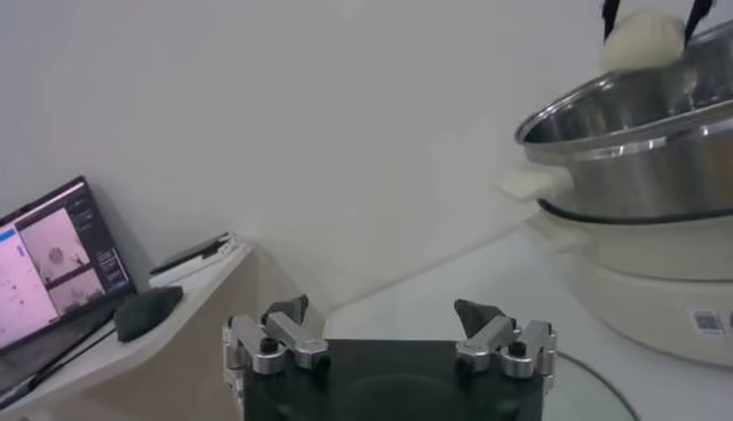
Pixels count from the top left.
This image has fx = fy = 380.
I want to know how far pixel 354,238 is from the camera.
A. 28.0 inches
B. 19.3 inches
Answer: A
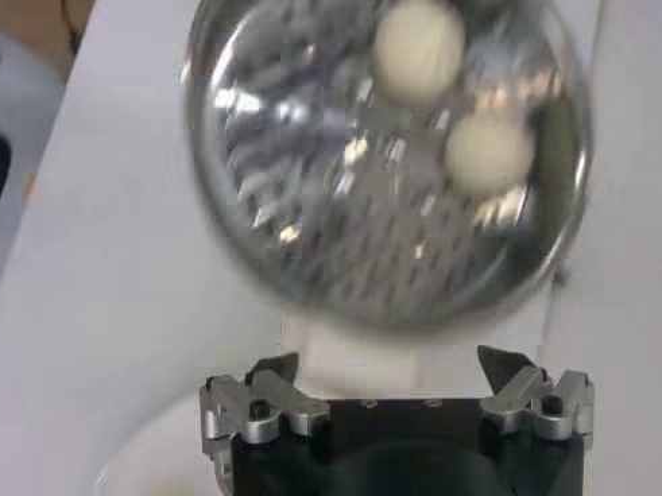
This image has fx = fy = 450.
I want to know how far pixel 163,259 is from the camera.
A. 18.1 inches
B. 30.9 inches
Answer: A
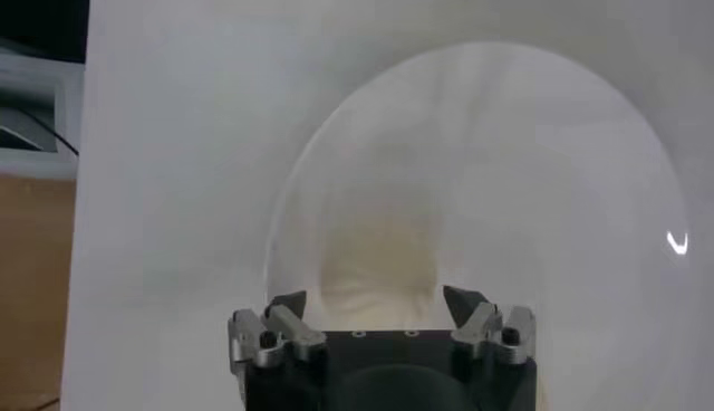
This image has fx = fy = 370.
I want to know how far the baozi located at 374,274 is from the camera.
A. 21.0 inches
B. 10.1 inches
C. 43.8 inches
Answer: B
